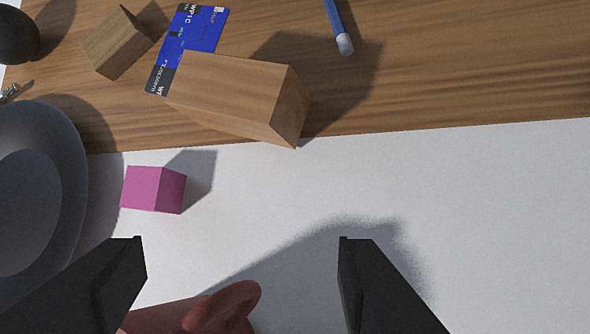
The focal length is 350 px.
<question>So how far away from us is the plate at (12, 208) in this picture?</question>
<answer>307 mm.</answer>
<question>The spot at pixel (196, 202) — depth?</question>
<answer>262 mm.</answer>
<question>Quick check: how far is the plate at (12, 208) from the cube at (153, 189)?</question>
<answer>171 mm.</answer>
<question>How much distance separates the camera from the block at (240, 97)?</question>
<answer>207 mm.</answer>
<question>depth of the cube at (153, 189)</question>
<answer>239 mm.</answer>
